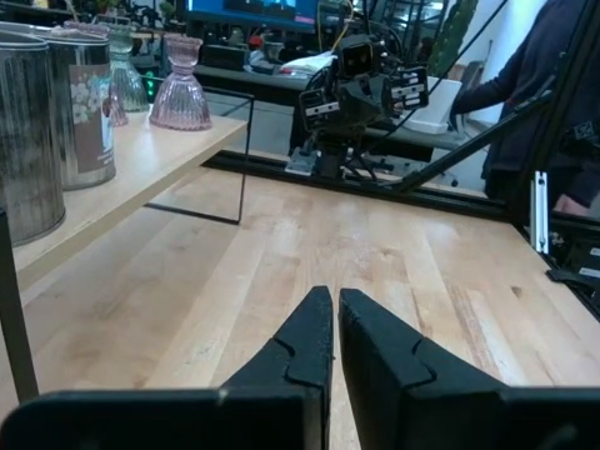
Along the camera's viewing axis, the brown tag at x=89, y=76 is 241mm out.
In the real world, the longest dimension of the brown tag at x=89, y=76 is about 64mm.
